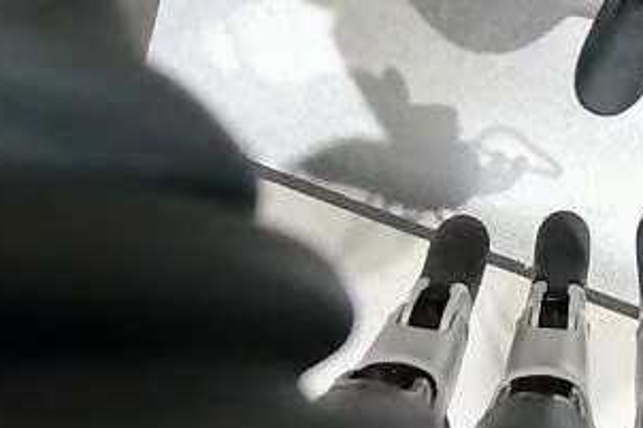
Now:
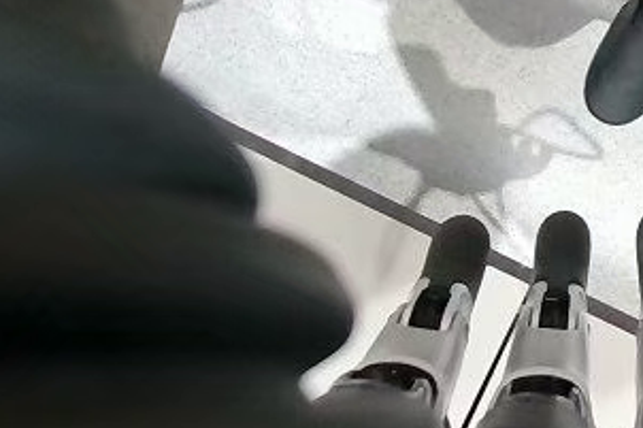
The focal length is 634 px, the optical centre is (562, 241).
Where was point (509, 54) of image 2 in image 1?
[495, 53]
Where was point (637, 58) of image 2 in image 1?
[626, 47]
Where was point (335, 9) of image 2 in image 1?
[313, 23]
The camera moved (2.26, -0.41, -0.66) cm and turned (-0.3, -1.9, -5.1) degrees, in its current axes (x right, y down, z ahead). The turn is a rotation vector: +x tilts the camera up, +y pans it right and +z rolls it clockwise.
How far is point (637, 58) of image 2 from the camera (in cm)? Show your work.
Match in image 1: (626, 47)
Lens distortion: small
Without the rotation = (626, 47) rotated by (0.3, 1.9, 5.1) degrees = (665, 50)
Disparity in x = 665 - 637 = 28 px
Pixels from centre = 665 - 562 = 103 px
Depth = (focal length * move right - pixels from centre * move ahead) / disparity = (634 * 2.26 - 103 * (-0.66)) / 28 = (1432.84 - (-67.98)) / 28 = 1500.82 / 28 = 53.6 cm
